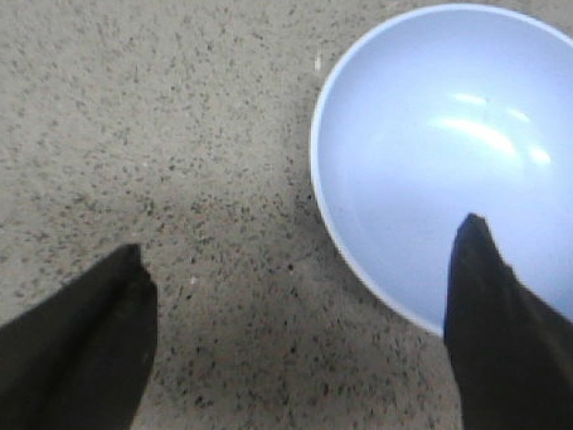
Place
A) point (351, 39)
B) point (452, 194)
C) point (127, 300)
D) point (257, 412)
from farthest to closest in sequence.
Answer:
point (351, 39) → point (452, 194) → point (257, 412) → point (127, 300)

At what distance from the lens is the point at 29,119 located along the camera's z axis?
276 mm

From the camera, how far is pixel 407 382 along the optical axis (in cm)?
25.9

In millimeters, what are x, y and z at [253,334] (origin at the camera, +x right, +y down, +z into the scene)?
(-13, 48, 259)

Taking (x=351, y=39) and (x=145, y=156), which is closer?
(x=145, y=156)

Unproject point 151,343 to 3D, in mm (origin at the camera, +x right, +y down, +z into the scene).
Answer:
(-24, 22, 113)

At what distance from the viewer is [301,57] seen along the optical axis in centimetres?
29.4

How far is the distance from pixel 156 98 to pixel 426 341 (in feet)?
0.525

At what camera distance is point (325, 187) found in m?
0.227

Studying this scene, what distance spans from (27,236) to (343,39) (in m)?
0.168

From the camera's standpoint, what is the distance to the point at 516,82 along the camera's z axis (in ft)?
0.861

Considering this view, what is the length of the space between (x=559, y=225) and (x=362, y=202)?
0.085 meters

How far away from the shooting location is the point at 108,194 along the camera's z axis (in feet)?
0.886

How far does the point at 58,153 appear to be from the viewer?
27.3 centimetres

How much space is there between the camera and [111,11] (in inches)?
11.54

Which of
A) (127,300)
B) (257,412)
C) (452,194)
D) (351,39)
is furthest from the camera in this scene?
(351,39)

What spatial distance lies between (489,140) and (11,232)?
209 millimetres

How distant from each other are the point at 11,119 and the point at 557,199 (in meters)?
0.241

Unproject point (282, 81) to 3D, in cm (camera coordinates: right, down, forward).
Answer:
(-0.2, -6.3, 29.0)

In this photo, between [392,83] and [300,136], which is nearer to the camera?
[392,83]

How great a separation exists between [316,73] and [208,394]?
5.89 inches

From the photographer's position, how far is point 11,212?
0.871 feet

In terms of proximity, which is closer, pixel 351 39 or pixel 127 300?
pixel 127 300
